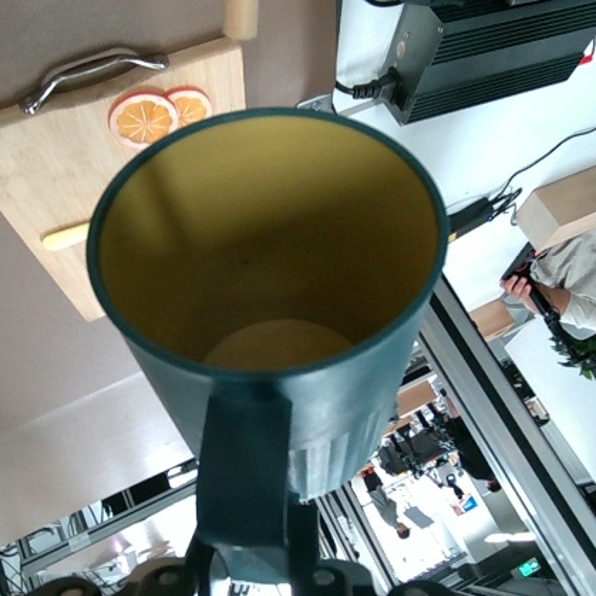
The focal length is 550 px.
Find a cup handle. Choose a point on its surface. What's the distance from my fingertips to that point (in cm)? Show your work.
Where the fingertips would meet: pixel (258, 555), depth ≈ 16.4 cm
Cup handle: pixel (242, 477), depth ≈ 10.8 cm
Ahead = object depth - fingertip depth = 10.8 - 16.4 = -5.6 cm
Right of the fingertips ≈ 0.0 cm
Down from the fingertips ≈ -3.7 cm
Straight-line distance = √(ahead² + right² + down²) = √((-5.6)² + 0.0² + (-3.7)²) = 6.7 cm
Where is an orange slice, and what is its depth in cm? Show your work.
Pixel: (141, 117)
Edge pixels: (115, 134), (169, 101)
Size in pixels = √((169 - 115)² + (134 - 101)²) = 63 px
Actual size ≈ 5.4 cm
Depth = focal length × actual size / size in pixels = 550 × 5.4 / 63 = 47.1 cm
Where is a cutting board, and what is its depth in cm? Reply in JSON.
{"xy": [47, 164], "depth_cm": 46.5}
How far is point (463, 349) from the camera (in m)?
0.482
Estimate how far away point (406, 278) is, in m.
0.149
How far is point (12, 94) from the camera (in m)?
0.410
